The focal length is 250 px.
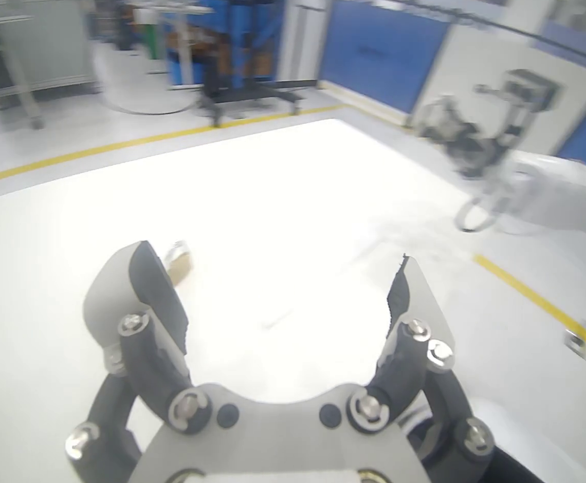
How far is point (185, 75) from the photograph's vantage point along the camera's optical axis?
274.3cm

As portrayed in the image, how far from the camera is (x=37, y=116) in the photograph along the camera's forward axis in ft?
5.975

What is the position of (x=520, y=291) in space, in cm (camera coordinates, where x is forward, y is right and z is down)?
(139.4, 132.5, 29.1)

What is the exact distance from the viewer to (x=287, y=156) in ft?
2.085

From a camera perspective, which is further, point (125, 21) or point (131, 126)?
point (125, 21)

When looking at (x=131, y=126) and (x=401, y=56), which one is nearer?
(x=131, y=126)

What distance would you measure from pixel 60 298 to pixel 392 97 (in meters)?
3.659

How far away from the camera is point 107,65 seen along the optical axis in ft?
10.468

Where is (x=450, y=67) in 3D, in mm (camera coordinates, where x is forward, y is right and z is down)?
(2504, 1635, -1809)

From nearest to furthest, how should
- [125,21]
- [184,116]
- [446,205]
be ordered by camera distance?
[446,205] < [184,116] < [125,21]

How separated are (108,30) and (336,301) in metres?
6.325

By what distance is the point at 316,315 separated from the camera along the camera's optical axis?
13.40 inches

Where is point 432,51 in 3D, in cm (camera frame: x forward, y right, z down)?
(255.4, 147.9, -201.1)

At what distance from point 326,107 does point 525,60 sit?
1.981 m

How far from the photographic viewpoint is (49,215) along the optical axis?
36.2 centimetres

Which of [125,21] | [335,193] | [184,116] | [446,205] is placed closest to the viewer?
[335,193]

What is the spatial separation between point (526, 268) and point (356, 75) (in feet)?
9.662

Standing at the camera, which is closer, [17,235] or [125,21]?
[17,235]

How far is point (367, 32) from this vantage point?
2.887 metres

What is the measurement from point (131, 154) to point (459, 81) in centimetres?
319.4

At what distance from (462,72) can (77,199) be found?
3.372 metres

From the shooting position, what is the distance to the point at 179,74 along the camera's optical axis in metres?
2.854

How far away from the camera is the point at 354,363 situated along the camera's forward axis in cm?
30.6
